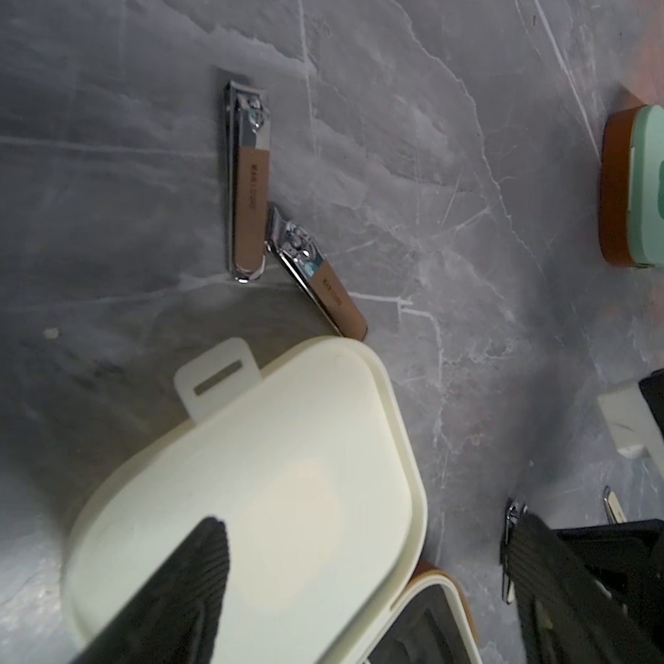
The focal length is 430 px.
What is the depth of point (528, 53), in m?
0.250
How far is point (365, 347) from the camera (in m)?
0.163
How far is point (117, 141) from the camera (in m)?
0.119
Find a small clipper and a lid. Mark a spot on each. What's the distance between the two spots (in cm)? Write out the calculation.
Small clipper: at (293, 247), depth ~ 14.5 cm
Lid: at (659, 136), depth ~ 31.9 cm
Difference across the image ~ 25.4 cm
Depth difference = 31.9 - 14.5 = 17.4 cm
Straight-line distance = sqrt(difference across the image**2 + depth difference**2) = sqrt(25.4**2 + 17.4**2) = 30.8 cm
